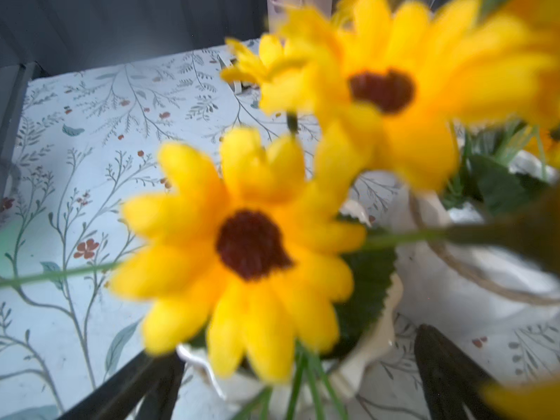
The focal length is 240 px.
Horizontally, the sunflower pot seen at (369, 357) is offset from the gripper to the right.
